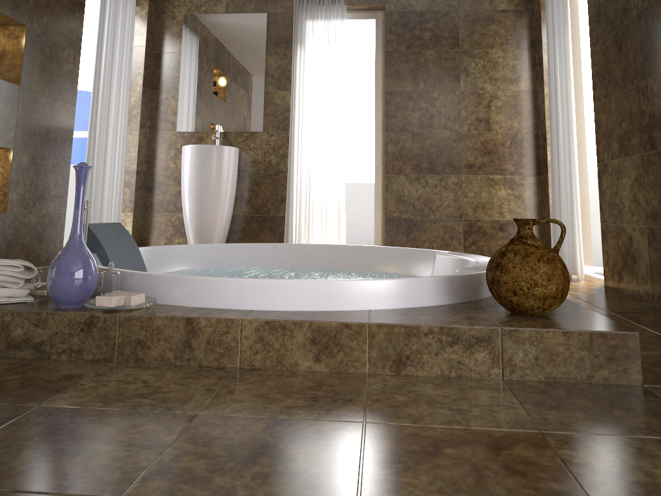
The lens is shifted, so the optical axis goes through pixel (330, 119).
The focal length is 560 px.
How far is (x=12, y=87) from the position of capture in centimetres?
309

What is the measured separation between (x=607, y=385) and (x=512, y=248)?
1.30 feet

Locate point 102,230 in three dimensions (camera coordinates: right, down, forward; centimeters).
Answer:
(-103, 50, 251)

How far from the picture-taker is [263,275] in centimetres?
281

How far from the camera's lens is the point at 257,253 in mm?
3218

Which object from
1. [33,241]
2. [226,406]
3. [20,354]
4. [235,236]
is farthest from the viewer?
[235,236]

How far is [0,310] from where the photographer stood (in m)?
1.53

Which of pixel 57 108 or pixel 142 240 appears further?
pixel 142 240

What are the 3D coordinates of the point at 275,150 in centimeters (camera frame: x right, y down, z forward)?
(-47, 26, 479)

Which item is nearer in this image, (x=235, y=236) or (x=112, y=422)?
(x=112, y=422)

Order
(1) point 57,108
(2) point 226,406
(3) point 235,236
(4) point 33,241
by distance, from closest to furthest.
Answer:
1. (2) point 226,406
2. (4) point 33,241
3. (1) point 57,108
4. (3) point 235,236

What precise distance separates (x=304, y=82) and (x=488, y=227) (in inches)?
76.6

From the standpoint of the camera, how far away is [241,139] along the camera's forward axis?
4.83 meters

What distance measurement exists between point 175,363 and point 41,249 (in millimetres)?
2325

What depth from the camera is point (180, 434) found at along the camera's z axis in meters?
1.02

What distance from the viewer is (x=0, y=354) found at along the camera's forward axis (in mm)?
1506

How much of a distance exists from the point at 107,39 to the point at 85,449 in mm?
3535

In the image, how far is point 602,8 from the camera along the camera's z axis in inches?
130

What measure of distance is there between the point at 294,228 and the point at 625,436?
12.1ft

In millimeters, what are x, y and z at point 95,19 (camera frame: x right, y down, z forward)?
(-2041, -872, 4839)

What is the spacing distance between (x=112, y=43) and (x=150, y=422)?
11.6 ft

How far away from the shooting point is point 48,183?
135 inches

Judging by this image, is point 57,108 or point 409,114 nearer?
point 57,108
